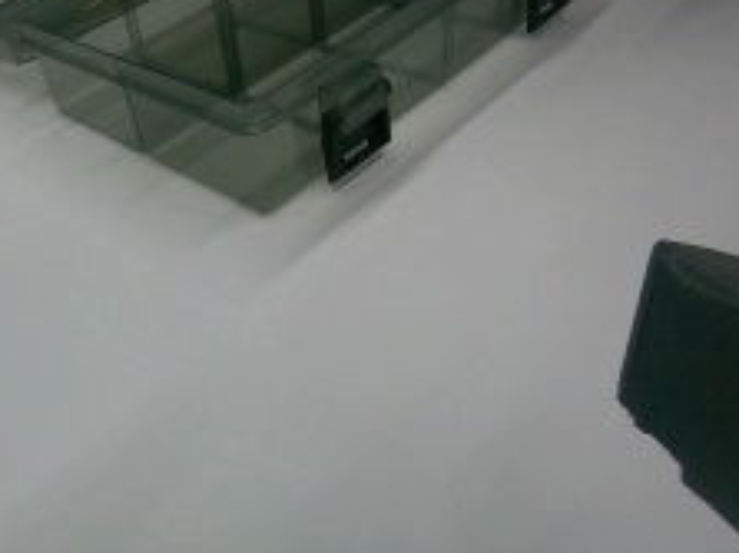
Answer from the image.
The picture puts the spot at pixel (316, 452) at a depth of 16.7 cm.
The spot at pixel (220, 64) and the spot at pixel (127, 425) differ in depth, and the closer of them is the spot at pixel (127, 425).
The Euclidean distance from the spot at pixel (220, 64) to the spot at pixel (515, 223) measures 12.6 cm.
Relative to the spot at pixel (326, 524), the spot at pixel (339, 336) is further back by 4.0 cm.
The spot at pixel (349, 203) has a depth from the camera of 23.5 cm.
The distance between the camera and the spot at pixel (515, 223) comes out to 22.4 cm.
